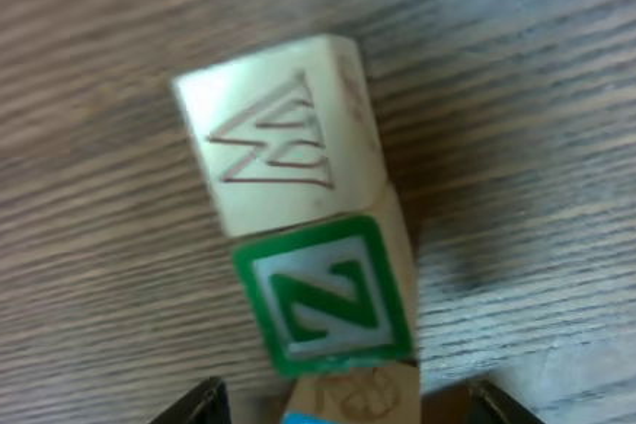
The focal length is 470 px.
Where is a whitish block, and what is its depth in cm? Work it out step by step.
Location: (277, 110)
Opposite edges: (262, 53), (304, 222)
Apparent span = √((304 - 262)² + (222 - 53)²) = 174 px
True span ≈ 3.0 cm
Distance = focal length × true span / apparent span = 470 × 3.0 / 174 = 8.1 cm
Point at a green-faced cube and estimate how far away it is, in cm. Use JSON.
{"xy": [325, 271], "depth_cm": 8.9}
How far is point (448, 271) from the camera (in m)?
0.117
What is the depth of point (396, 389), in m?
0.114
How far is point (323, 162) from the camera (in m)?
0.083
